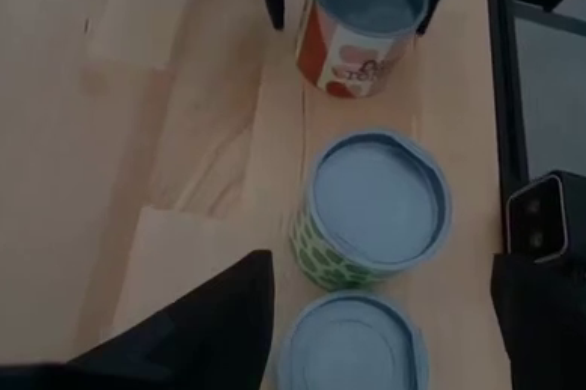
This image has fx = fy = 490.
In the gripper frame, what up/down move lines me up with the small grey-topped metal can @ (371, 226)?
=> down 1.1 inches
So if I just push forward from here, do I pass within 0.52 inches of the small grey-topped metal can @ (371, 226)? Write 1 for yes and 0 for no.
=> 0
